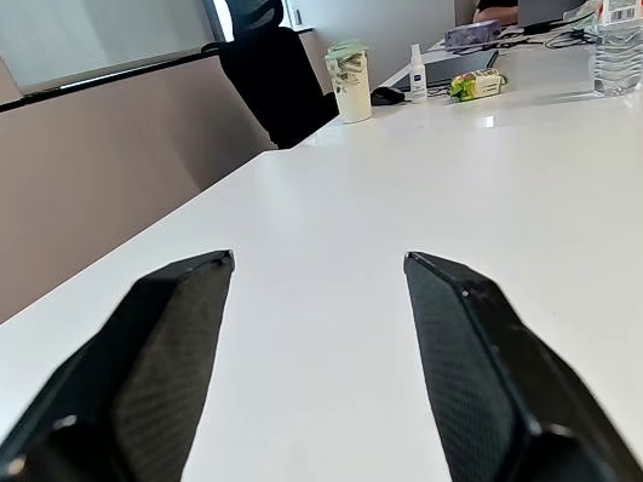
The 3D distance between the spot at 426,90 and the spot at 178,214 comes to 628 millimetres.
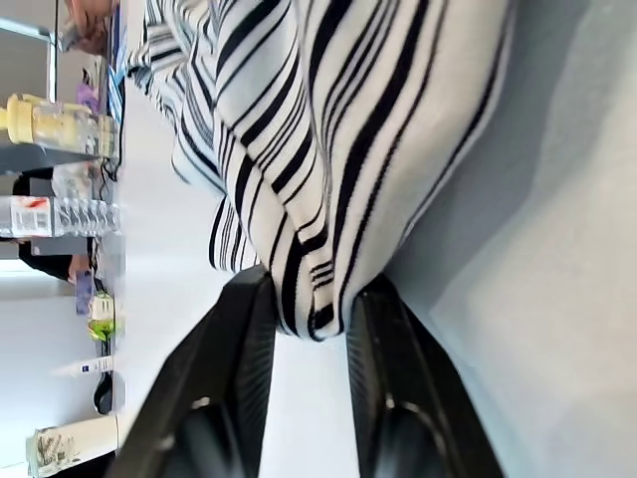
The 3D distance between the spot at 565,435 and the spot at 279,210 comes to 89 millimetres.
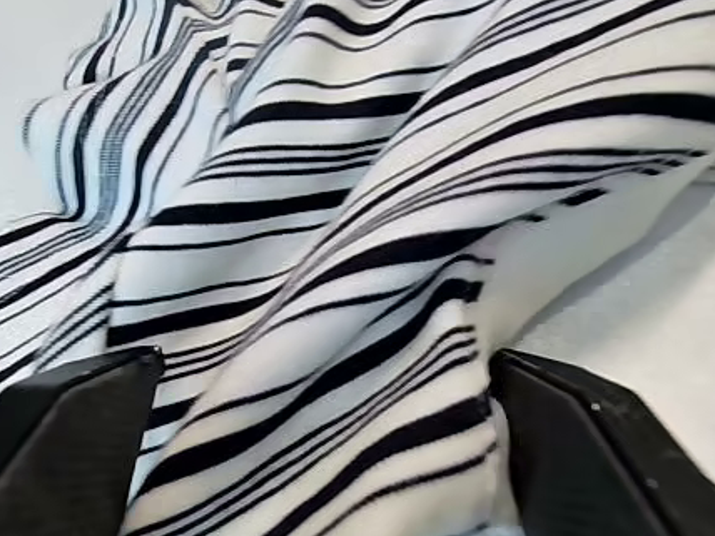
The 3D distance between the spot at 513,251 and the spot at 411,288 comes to 20 millimetres.
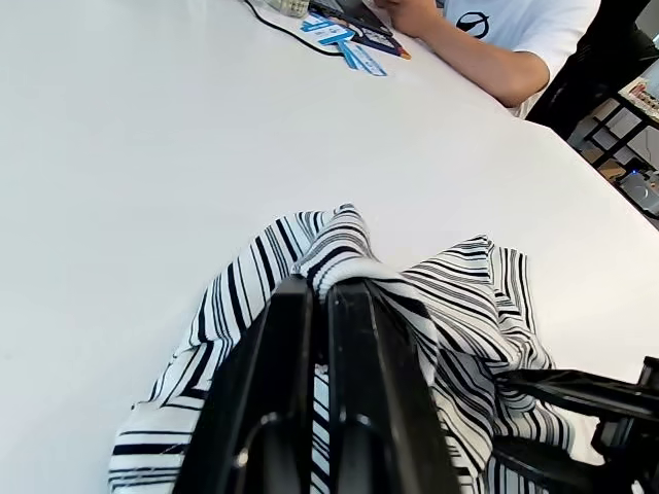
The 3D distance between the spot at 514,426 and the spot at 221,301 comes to 200 millimetres.
